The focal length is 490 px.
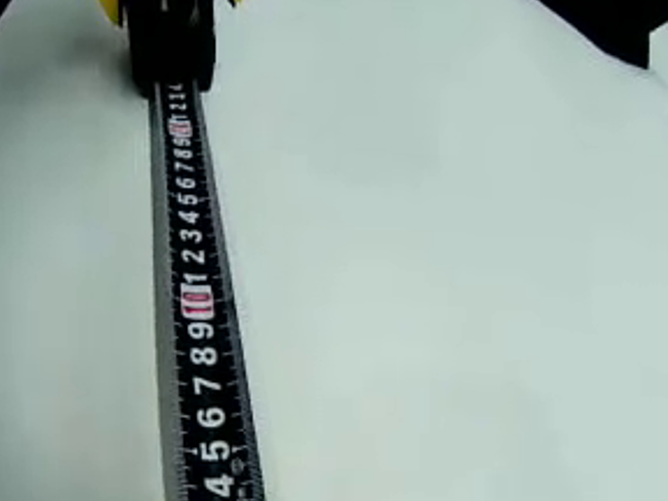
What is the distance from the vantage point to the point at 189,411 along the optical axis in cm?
13.2

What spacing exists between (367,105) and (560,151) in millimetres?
118

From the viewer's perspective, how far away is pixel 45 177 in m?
0.198

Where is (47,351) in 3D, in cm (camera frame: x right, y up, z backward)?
(-9.6, -3.1, -14.4)

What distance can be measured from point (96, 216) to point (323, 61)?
0.172m

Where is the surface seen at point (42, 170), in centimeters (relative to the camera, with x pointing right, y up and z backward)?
(-13.2, 4.4, -20.1)

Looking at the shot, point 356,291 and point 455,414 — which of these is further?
point 356,291

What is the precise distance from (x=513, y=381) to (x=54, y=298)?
0.170m

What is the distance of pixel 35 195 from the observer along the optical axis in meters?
0.190

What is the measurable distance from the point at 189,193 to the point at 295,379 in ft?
0.286

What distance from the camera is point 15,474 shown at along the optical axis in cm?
11.5

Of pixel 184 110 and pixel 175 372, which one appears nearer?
pixel 175 372

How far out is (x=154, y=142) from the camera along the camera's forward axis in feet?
0.703

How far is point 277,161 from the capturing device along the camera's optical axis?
219mm

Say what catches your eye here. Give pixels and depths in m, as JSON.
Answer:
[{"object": "blade", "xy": [202, 316], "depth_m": 0.155}]

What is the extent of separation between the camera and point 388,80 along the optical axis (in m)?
0.286

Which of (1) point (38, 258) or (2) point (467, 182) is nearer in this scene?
(1) point (38, 258)

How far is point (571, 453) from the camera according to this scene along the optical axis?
15.3cm
